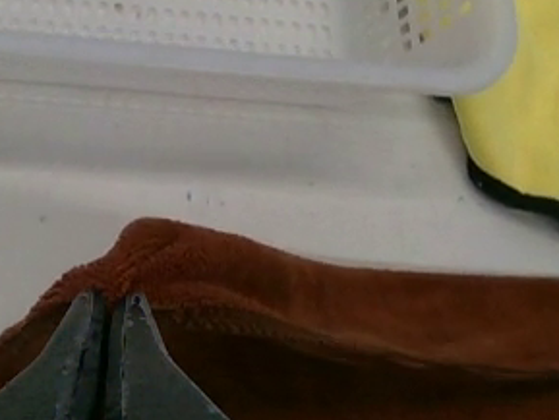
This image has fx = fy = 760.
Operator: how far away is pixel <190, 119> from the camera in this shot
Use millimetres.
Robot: 414 millimetres
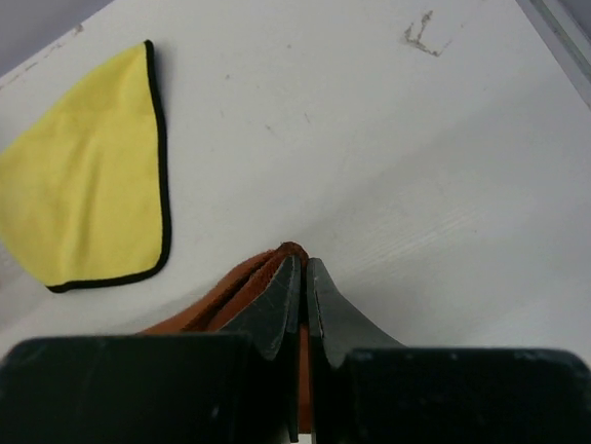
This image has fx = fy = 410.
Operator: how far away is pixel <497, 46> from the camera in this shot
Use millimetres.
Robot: 363 millimetres
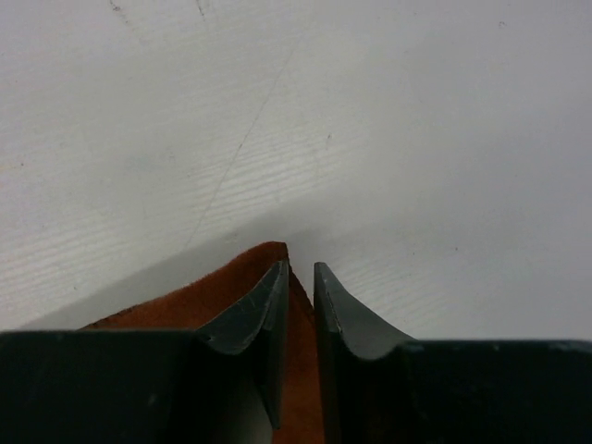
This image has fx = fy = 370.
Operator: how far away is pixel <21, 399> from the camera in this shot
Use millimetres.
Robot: 30 millimetres
